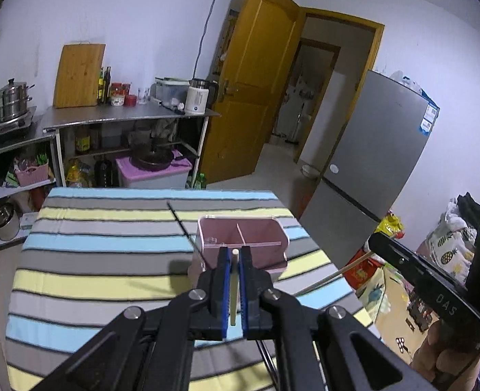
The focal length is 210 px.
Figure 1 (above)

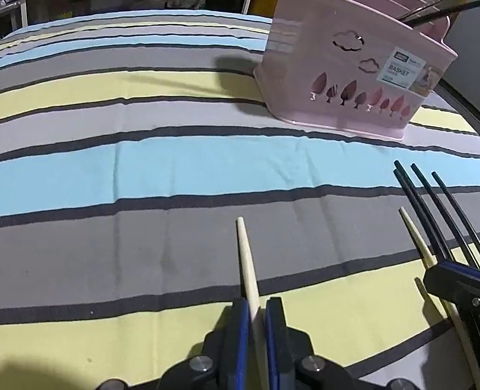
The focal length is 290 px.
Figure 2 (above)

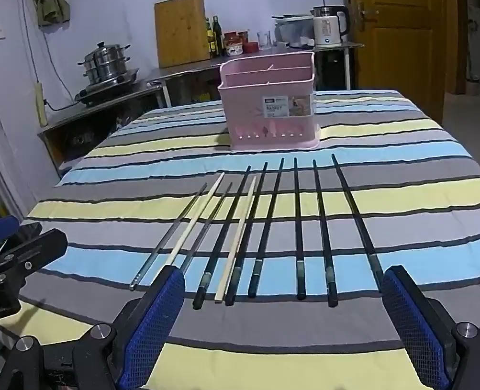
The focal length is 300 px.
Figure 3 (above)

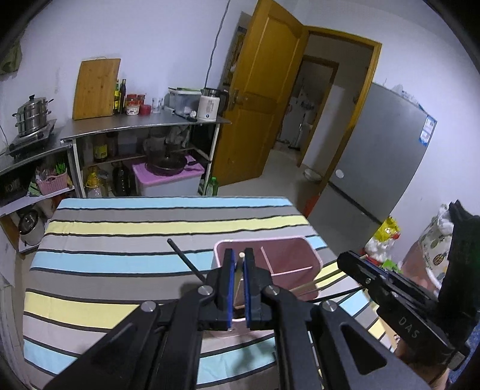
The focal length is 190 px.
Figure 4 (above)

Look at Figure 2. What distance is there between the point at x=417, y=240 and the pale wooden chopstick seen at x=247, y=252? 0.12 m.
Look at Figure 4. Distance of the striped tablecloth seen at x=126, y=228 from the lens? 0.36 m.
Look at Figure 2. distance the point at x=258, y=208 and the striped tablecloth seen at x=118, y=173 0.08 m.
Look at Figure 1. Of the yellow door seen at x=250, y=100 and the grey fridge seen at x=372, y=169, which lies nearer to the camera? The grey fridge.
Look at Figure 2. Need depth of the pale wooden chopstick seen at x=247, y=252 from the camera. 0.14 m.
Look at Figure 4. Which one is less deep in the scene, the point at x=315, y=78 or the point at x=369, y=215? The point at x=369, y=215.
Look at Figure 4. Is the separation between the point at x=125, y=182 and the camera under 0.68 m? No.
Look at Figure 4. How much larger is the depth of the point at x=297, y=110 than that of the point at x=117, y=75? 2.61 m.
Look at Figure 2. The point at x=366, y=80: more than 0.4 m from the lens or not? No.
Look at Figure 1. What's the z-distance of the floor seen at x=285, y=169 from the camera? 2.91 m.
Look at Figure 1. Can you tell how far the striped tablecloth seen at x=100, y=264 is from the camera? 0.32 m.
